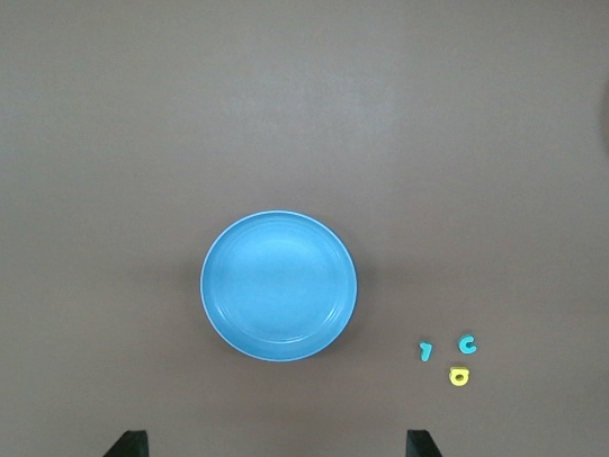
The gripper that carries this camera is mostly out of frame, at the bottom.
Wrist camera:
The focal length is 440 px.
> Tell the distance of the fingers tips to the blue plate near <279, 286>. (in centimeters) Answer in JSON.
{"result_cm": 41.3}
